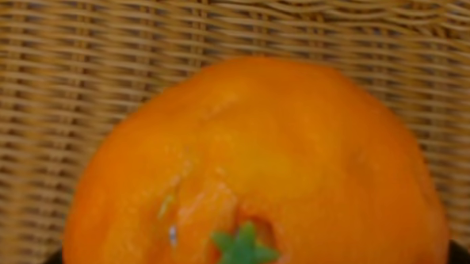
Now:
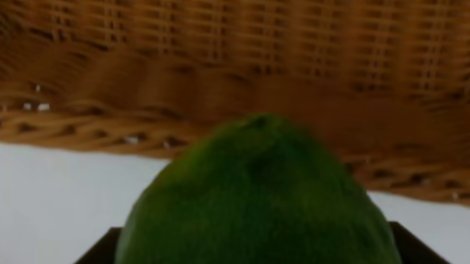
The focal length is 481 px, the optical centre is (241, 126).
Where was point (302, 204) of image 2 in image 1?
moved
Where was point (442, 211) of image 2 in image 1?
out of view
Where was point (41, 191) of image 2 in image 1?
out of view
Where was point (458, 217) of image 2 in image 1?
out of view
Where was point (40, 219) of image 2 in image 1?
out of view
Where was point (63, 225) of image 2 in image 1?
out of view
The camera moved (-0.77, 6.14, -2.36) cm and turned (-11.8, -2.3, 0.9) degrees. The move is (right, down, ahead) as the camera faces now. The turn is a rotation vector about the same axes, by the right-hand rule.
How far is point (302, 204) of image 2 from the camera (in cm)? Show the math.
Match in image 1: it moved, so can't triangulate
Depth ≈ 9.6 cm
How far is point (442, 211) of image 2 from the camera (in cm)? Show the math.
Match in image 1: out of view, so can't triangulate
Depth ≈ 26.0 cm
